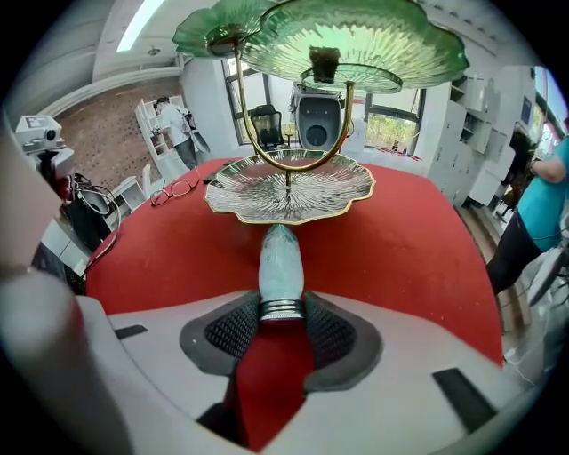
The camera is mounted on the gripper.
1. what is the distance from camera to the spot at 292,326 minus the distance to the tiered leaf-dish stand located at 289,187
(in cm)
Approximately -12.0cm.
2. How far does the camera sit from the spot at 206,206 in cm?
Approximately 23.7cm.
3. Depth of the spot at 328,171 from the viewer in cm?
Approximately 22.9cm.
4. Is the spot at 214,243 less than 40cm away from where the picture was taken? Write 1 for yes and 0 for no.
1
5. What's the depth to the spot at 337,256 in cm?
Approximately 13.6cm.
